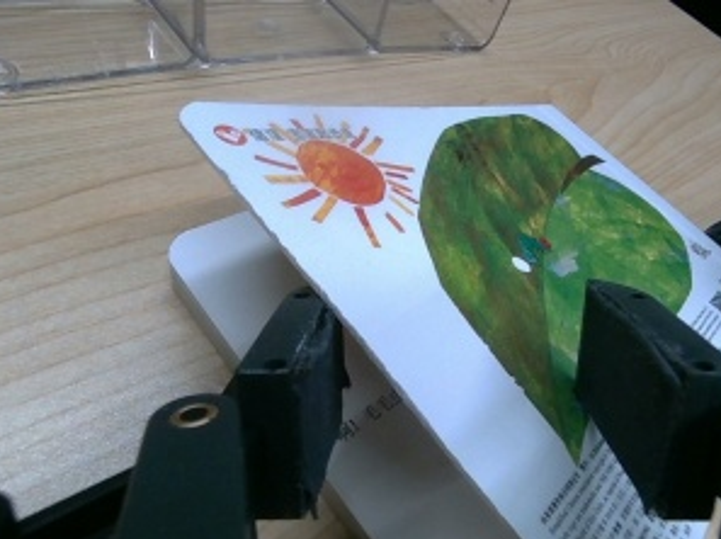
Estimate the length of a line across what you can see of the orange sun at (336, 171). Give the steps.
True size ≈ 3.4 cm
Edge pixels: (268, 140), (411, 206)
Apparent size = √((411 − 268)² + (206 − 140)²) = 157 px
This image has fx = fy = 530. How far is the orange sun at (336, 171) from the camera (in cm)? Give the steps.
Distance from the camera = focal length × true size / apparent size = 530 × 3.4 / 157 = 11.5 cm
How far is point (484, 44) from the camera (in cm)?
28.3
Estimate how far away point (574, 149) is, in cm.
20.0
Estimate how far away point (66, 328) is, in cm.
12.5
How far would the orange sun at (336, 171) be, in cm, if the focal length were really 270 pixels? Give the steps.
Distance from the camera = focal length × true size / apparent size = 270 × 3.4 / 157 = 5.8 cm
